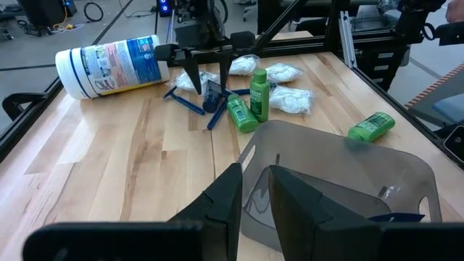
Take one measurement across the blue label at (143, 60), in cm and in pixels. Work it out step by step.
Real span ~ 9.1 cm
Endpoints: (139, 38), (148, 81)
Apparent span = sqrt((148 - 139)**2 + (81 - 38)**2) = 44 px
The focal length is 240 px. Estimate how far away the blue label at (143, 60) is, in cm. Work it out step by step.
Depth = focal length * real span / apparent span = 240 * 9.1 / 44 = 49.6 cm
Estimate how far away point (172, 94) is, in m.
0.52
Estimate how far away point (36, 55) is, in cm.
283.4
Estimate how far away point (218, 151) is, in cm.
39.2
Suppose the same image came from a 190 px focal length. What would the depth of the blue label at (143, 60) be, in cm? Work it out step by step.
Depth = focal length * real span / apparent span = 190 * 9.1 / 44 = 39.3 cm
